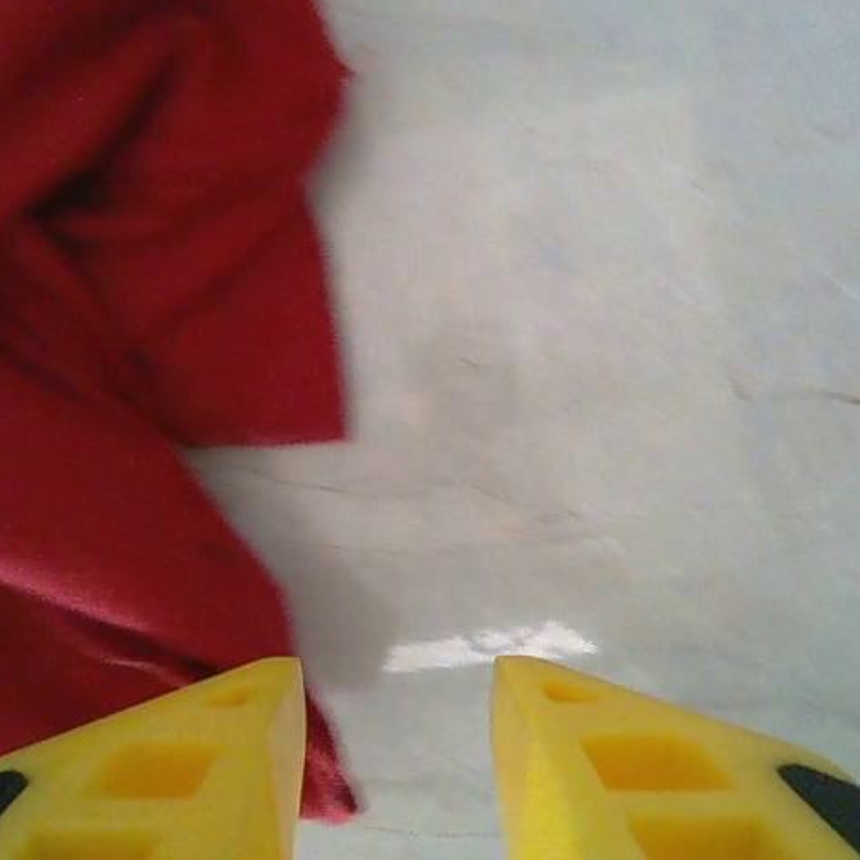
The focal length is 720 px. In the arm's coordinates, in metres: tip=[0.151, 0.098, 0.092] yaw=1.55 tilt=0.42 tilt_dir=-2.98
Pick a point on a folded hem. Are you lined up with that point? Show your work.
Folded hem: at (46, 532)
Spot straight below the gripper: (421, 547)
Error right in the picture ≈ -0.069 m
Error up in the picture ≈ 0.014 m
Picture right, in the arm's axes = (cos(yaw), sin(yaw)) = (cos(1.55), sin(1.55)) = (0.021, 1.000)
Picture up, in the arm's axes = (-sin(yaw), cos(yaw)) = (-1.000, 0.021)
Move = error right × picture right + error up × picture up = -0.069 × (0.021, 1.000) + 0.014 × (-1.000, 0.021) = (-0.015, -0.069) m
Target = tip + move = (0.151, 0.098) + (-0.015, -0.069) = (0.136, 0.029) m
Distance to move = √((-0.015)² + (-0.069)²) = 0.071 m
Lined up (within 0.02 m)? 0.071 ≥ 0.02, so no
